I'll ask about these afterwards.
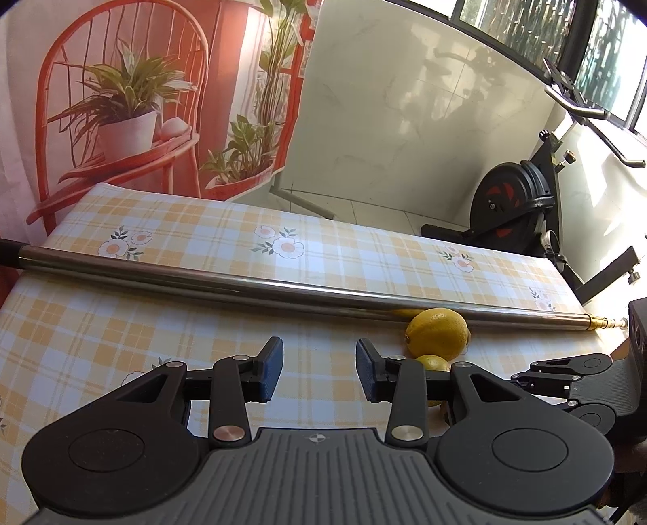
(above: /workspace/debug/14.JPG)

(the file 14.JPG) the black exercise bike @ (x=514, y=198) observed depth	41.4 inches
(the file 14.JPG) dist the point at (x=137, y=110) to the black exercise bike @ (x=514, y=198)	52.0 inches
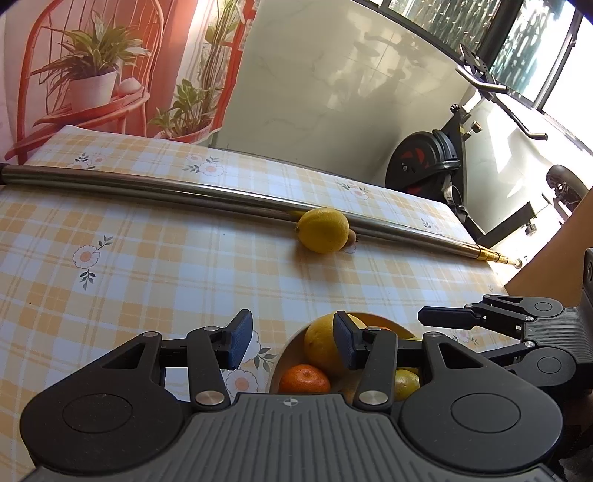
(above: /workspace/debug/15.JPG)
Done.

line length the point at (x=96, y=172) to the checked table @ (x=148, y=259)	5.7 inches
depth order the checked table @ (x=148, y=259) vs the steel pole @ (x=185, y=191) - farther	The steel pole
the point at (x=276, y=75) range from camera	44.5 inches
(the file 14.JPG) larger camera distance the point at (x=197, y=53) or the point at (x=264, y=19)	The point at (x=264, y=19)
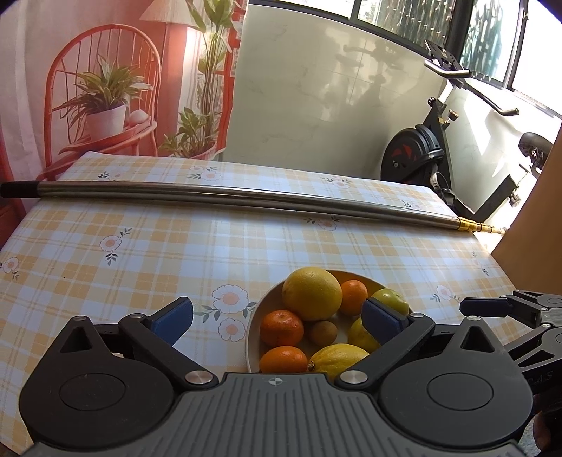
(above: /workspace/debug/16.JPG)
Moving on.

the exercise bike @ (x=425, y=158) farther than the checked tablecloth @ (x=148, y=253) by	30.4 inches
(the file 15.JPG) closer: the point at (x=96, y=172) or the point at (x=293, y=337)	The point at (x=293, y=337)
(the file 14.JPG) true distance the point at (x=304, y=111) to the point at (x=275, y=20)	20.3 inches
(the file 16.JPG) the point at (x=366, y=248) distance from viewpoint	15.1 inches
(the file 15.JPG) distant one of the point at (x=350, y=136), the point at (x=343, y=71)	The point at (x=350, y=136)
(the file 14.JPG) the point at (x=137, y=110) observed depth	17.5 inches
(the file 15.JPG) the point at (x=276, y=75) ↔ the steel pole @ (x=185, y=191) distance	44.2 inches
